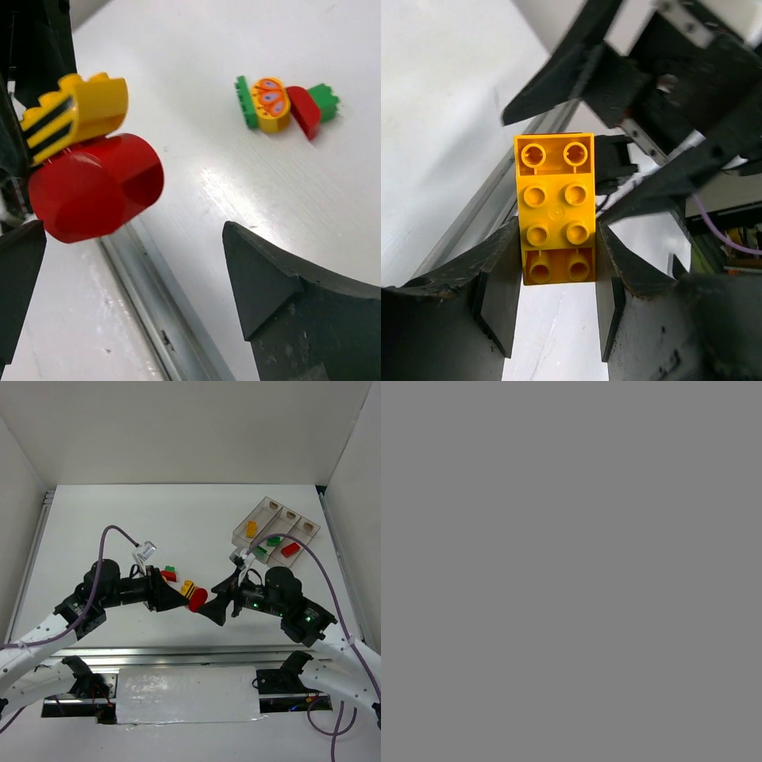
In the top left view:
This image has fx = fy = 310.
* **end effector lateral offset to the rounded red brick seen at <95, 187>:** left: 1.4 centimeters
